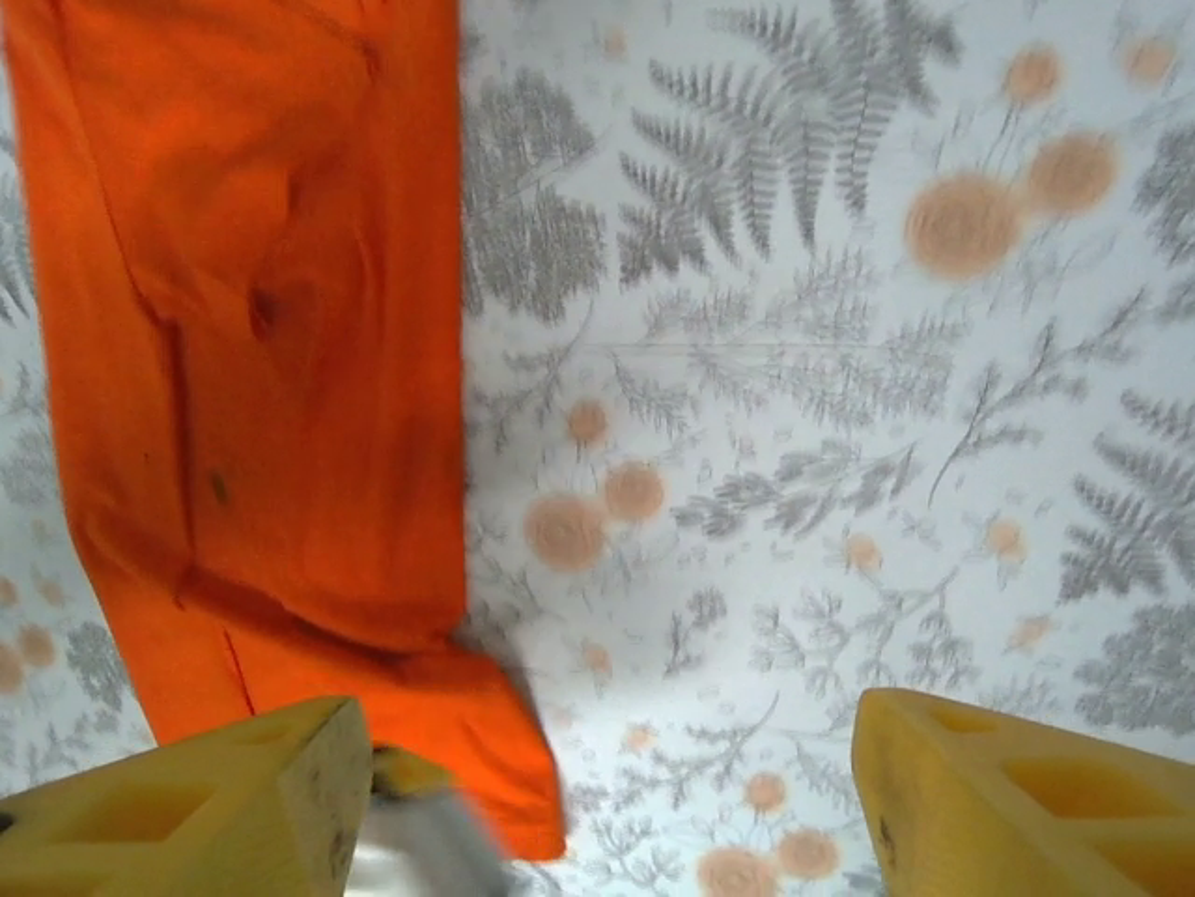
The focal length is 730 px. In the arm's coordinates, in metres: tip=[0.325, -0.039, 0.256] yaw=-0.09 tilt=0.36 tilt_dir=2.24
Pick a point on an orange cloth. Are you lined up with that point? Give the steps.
Orange cloth: at (243, 163)
Spot straight below the gripper: (739, 431)
Gap right in the image ≈ -0.230 m
Gap up in the image ≈ 0.126 m
Image right, in the arm's axes = (cos(yaw), sin(yaw)) = (cos(-0.09), sin(-0.09)) = (0.996, -0.090)
Image up, in the arm's axes = (-sin(yaw), cos(yaw)) = (0.090, 0.996)
Move = gap right × image right + gap up × image up = -0.230 × (0.996, -0.090) + 0.126 × (0.090, 0.996) = (-0.218, 0.146) m
Target = tip + move = (0.325, -0.039) + (-0.218, 0.146) = (0.107, 0.107) m
Length of the move = √((-0.218)² + 0.146²) = 0.262 m
Lined up (within 0.02 m)? 0.262 ≥ 0.02, so no
